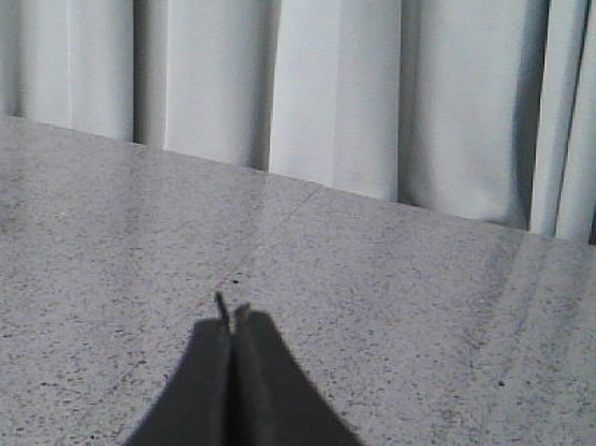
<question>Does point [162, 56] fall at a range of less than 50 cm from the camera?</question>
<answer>No</answer>
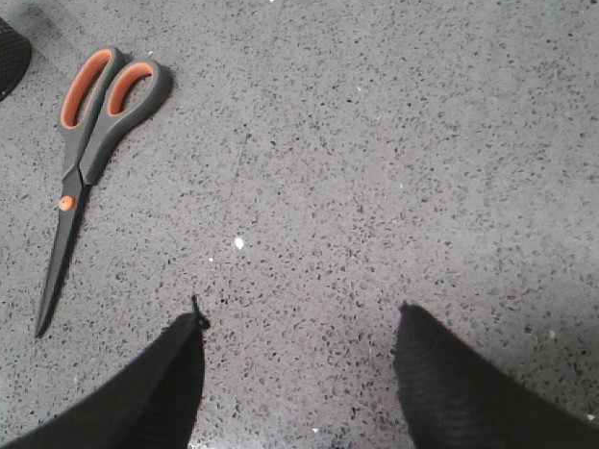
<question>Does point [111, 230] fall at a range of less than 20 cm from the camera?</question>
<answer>No</answer>
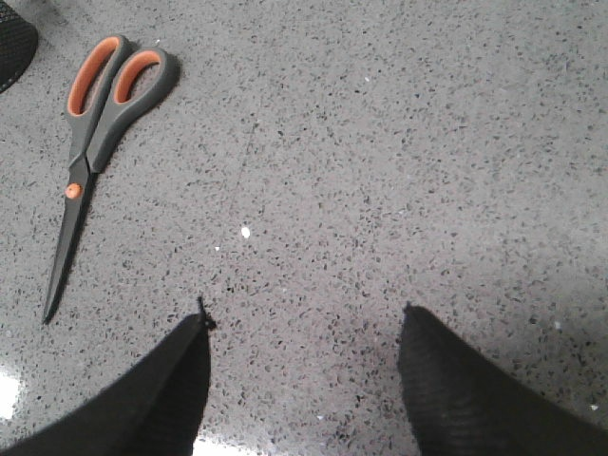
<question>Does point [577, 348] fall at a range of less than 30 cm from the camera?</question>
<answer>Yes</answer>
